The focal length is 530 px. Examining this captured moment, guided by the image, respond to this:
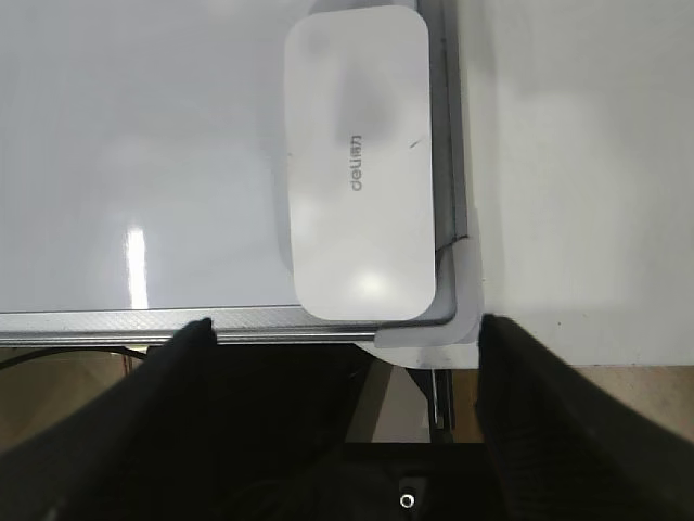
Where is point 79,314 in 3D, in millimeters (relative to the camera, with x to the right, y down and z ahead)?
(-141, 38, 280)

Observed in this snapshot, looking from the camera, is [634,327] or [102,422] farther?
[634,327]

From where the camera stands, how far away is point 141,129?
27.0cm

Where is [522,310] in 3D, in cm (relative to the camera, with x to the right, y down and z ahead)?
(7.9, 3.2, 24.6)

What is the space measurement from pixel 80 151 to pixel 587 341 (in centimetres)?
26.5

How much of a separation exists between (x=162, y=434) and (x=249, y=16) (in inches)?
8.62

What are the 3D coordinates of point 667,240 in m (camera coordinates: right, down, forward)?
(0.138, 0.000, 0.234)

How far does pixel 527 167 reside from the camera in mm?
242

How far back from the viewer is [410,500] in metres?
0.257

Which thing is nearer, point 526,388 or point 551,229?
point 526,388

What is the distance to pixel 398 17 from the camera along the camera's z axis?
0.715 ft

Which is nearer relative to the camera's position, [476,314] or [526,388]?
[526,388]

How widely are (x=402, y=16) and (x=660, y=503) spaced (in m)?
0.199

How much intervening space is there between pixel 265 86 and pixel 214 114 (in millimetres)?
29

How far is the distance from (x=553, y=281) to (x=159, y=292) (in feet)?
0.629

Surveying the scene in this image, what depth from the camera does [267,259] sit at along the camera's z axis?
0.261m

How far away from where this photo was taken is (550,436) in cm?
8.5

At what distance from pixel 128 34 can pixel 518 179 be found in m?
0.204

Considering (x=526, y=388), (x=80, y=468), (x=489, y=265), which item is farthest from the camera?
(x=489, y=265)

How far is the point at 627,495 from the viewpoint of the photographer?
6.5cm

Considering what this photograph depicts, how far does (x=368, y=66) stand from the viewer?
21.8 cm

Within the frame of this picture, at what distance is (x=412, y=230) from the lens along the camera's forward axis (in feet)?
0.713

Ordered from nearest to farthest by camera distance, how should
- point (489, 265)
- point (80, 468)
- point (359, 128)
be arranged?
point (80, 468), point (359, 128), point (489, 265)
